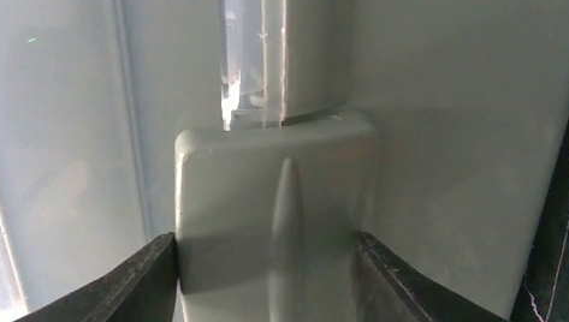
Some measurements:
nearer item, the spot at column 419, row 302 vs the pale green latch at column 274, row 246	spot at column 419, row 302
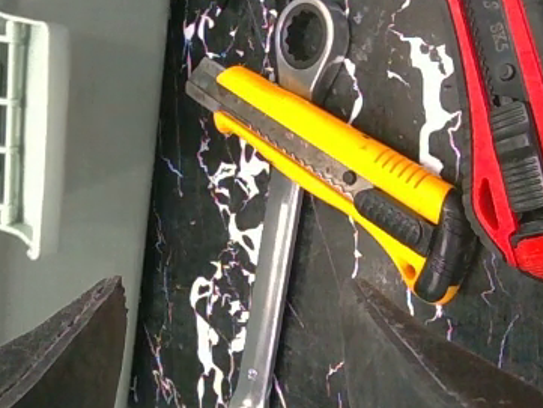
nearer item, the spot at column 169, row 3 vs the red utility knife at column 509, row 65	red utility knife at column 509, row 65
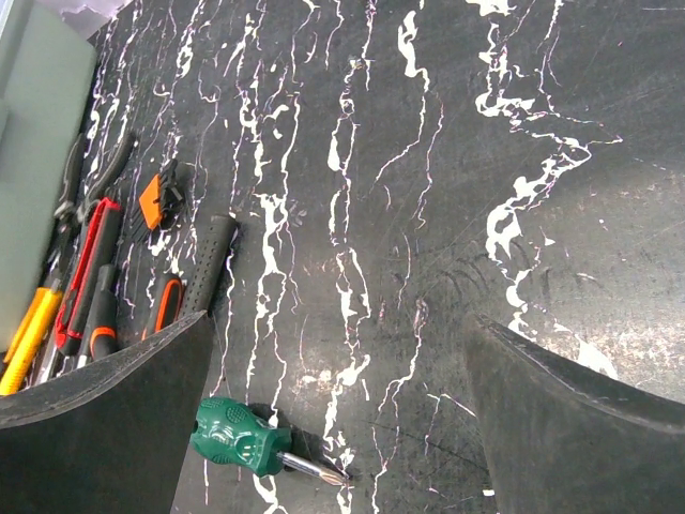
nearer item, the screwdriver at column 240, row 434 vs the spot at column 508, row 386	spot at column 508, row 386
